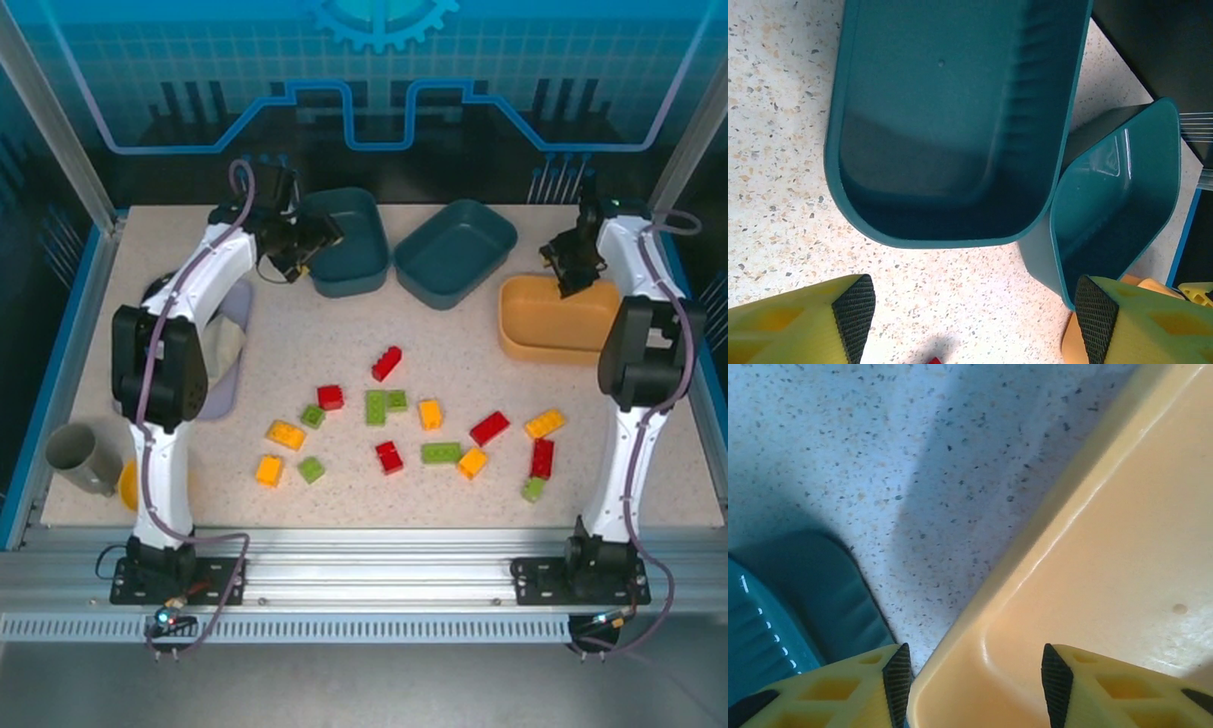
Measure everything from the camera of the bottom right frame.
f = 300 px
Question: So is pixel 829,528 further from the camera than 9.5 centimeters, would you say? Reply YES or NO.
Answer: YES

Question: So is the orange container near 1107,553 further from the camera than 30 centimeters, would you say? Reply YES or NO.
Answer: NO

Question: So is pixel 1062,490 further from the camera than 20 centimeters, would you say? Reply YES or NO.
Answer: NO

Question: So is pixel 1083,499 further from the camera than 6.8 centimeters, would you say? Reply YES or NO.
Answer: YES

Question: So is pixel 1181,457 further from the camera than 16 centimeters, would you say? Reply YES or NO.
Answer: NO

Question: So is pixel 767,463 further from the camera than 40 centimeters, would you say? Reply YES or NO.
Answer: NO

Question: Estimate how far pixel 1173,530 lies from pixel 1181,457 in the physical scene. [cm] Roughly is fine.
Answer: 3 centimeters

